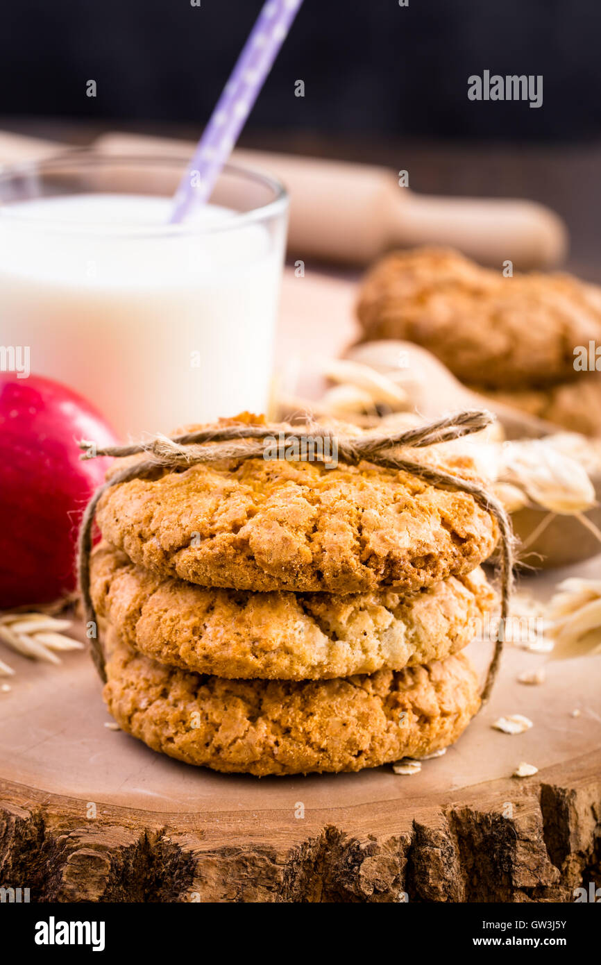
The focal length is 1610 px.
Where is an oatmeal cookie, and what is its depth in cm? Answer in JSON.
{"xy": [284, 623], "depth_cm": 31.5}
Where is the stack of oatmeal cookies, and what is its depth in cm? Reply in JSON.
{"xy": [291, 615], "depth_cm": 31.6}
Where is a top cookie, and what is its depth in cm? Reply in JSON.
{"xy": [296, 526], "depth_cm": 31.2}
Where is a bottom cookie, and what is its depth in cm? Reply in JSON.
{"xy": [289, 713], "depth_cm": 32.2}
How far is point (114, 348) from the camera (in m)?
0.432
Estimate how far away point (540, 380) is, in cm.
53.9
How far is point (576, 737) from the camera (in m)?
0.343
